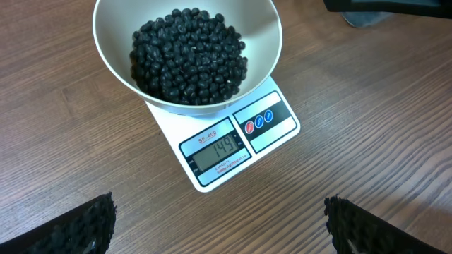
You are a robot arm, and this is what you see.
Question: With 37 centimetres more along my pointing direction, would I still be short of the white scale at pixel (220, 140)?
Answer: No.

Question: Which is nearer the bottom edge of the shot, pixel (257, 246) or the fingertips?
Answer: Pixel (257, 246).

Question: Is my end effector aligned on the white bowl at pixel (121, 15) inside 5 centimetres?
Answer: No.

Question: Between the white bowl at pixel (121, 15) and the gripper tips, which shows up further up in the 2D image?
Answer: The white bowl at pixel (121, 15).

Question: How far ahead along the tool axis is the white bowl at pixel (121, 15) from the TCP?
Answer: 18.4 centimetres.

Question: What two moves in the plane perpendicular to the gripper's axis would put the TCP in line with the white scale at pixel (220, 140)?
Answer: 0.7 centimetres left, then 5.9 centimetres down.

